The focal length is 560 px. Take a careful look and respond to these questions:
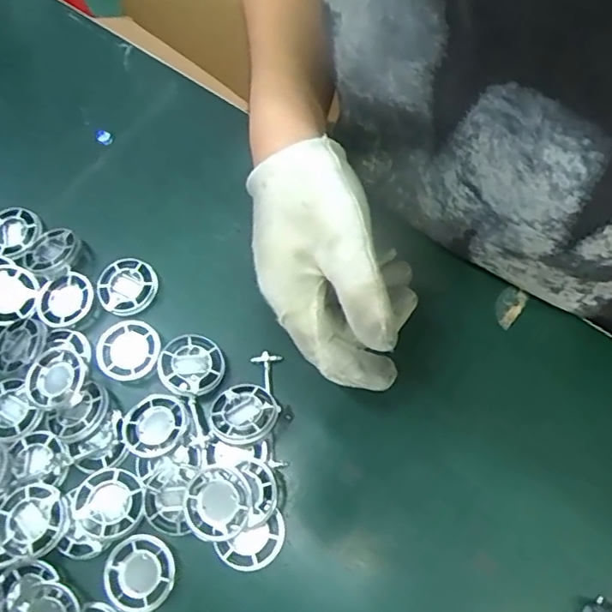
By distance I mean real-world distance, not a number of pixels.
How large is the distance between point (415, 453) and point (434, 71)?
0.210 m

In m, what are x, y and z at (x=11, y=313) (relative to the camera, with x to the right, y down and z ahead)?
(-0.197, 0.005, 0.374)

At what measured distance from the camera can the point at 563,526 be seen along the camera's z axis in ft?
1.024

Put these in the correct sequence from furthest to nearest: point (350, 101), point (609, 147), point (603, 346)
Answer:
point (603, 346)
point (350, 101)
point (609, 147)

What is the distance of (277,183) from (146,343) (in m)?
0.139

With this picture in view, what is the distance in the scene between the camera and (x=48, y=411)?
341mm

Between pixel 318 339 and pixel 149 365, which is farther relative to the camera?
pixel 149 365

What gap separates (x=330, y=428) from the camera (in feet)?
1.095

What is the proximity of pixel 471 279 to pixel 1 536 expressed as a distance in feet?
1.033

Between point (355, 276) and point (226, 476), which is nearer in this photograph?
point (355, 276)

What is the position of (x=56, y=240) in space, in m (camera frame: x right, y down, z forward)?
(-0.174, -0.046, 0.390)

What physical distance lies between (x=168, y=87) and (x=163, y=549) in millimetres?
332

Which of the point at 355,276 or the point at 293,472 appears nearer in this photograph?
the point at 355,276

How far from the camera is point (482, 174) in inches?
11.56

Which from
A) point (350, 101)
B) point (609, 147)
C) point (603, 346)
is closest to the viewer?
point (609, 147)

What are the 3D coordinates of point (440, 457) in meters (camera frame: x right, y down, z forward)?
(0.080, 0.090, 0.333)

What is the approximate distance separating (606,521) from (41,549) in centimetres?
31.2

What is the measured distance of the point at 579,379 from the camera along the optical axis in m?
0.336

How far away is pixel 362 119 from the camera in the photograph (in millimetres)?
314

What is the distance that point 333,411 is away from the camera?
338 millimetres

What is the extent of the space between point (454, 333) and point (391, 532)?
125 mm

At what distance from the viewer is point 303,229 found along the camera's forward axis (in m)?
0.280

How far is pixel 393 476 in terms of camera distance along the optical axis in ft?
1.083
